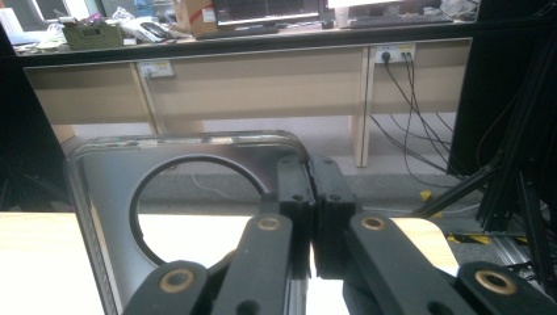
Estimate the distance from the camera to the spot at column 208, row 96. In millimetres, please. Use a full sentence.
From the viewpoint of this photo, the spot at column 208, row 96 is 1559 millimeters away.
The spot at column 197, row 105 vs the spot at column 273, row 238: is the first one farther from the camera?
yes
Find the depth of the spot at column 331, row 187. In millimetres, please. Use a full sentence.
The spot at column 331, row 187 sits 84 millimeters from the camera.
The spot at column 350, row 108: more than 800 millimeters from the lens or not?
yes
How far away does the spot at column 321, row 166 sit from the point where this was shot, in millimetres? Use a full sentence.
Along the camera's viewing axis, the spot at column 321, row 166 is 98 millimeters out.
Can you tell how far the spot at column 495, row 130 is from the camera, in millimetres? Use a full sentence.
The estimated depth of the spot at column 495, row 130 from the camera is 1127 millimeters.
